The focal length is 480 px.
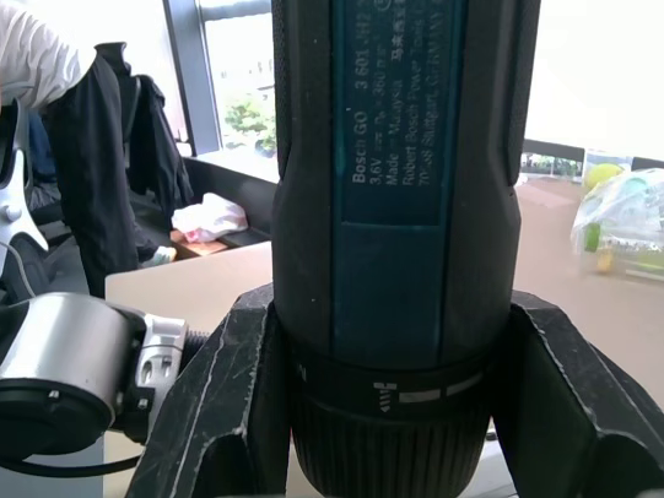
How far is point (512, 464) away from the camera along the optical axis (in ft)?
0.26

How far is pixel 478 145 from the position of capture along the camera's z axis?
59 mm

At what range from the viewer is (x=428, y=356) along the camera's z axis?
0.07 metres

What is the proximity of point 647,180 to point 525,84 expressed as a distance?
0.64 m

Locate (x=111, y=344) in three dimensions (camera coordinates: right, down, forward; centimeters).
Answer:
(-12.3, 5.3, 27.3)

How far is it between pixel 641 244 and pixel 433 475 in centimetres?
55.8

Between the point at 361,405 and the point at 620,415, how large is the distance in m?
0.03

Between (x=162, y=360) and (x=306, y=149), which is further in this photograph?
(x=162, y=360)

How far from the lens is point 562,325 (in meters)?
0.07

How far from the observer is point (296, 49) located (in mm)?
60

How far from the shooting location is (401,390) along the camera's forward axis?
0.07 m

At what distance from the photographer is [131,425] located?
270 millimetres

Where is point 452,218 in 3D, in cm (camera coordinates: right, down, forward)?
(1.5, -0.4, 6.1)

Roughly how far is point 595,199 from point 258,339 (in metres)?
0.65

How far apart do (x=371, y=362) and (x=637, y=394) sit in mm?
34

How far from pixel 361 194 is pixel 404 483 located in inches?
1.93

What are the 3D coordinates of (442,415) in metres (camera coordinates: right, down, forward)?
(0.016, 0.025, 0.072)

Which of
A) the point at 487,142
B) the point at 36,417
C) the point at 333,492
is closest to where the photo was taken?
the point at 487,142

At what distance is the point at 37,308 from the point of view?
26.6cm

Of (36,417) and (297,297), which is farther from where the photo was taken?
(36,417)

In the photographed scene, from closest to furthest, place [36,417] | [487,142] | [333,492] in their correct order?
[487,142] < [333,492] < [36,417]

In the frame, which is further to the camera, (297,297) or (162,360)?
(162,360)

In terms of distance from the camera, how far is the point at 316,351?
7.0cm
